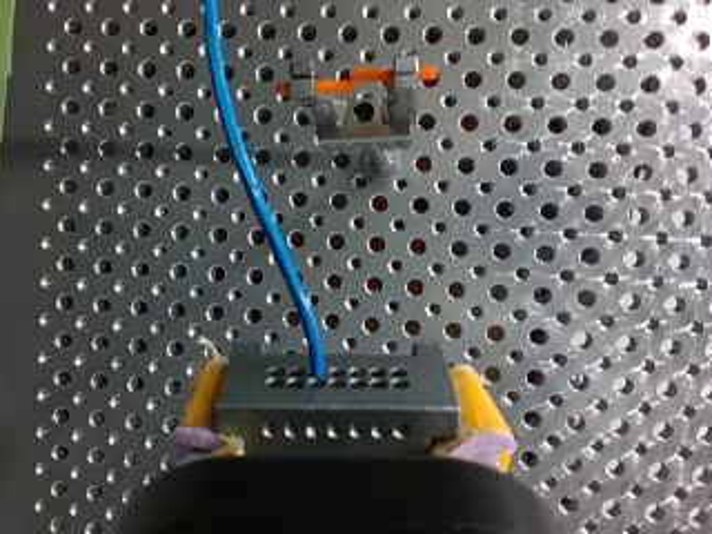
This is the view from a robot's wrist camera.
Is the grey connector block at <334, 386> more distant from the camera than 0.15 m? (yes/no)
no
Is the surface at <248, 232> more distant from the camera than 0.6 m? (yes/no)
no
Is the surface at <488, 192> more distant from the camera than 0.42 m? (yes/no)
no
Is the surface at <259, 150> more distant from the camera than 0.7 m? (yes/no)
no
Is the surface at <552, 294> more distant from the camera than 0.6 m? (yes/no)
no
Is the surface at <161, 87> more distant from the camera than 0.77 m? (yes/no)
no
